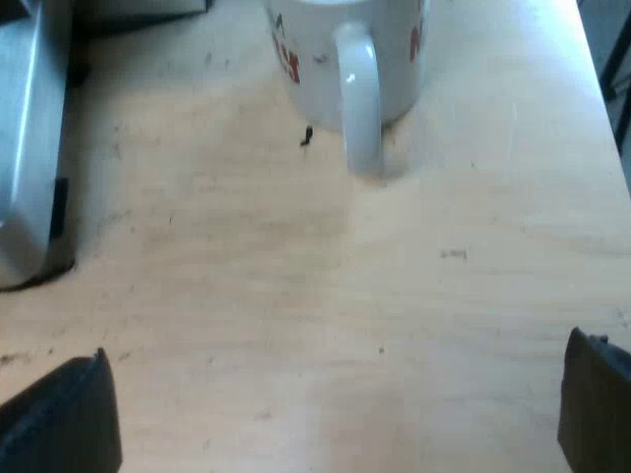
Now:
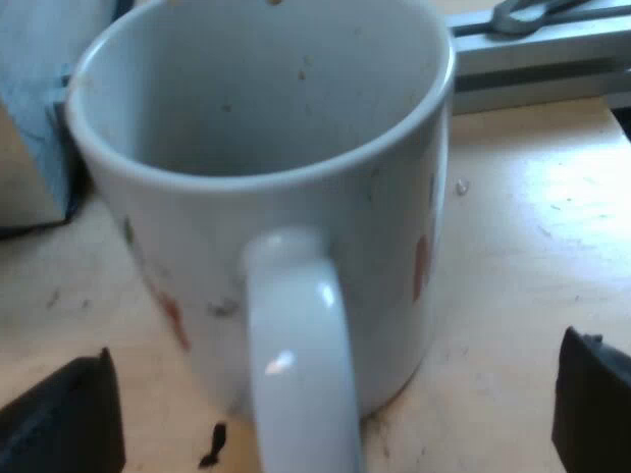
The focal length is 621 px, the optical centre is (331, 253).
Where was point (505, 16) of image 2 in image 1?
out of view
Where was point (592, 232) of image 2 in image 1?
[528, 26]
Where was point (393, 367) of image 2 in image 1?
[399, 98]
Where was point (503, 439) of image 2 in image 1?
[452, 138]
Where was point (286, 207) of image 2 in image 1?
[354, 12]
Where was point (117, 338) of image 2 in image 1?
[249, 82]
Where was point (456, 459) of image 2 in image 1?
[427, 146]
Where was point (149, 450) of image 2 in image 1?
[273, 138]
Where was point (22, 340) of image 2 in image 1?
[195, 81]
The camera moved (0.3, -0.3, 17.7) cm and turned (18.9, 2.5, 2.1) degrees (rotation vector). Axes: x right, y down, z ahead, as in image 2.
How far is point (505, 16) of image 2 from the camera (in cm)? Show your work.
Same point in image 1: out of view, so can't triangulate
Depth ≈ 25.5 cm
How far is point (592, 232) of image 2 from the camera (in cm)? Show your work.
Same point in image 1: (528, 26)
Lens distortion: small
Without the rotation = (528, 26) rotated by (-18.9, -2.5, -2.1) degrees = (483, 236)
Disparity in x = 483 - 592 = -109 px
Pixels from centre = 483 - 331 = 152 px
Depth = (focal length * move right - pixels from centre * move ahead) / disparity = (621 * 0.3 - 152 * 17.7) / (-109) = (186.3 - 2690.4) / (-109) = -2504.1 / (-109) = 23.0 cm
